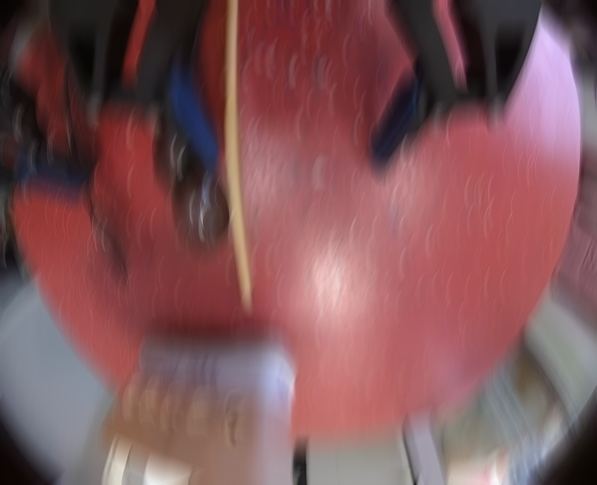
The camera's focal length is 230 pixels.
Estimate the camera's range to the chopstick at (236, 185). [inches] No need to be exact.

~5 inches.

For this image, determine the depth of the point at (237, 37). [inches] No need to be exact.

~4 inches.

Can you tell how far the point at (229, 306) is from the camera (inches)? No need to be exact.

~6 inches.

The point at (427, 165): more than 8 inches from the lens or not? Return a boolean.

False

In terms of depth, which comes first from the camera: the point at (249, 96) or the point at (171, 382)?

The point at (249, 96).

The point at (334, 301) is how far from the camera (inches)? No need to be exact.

~6 inches.

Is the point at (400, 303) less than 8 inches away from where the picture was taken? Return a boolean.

True

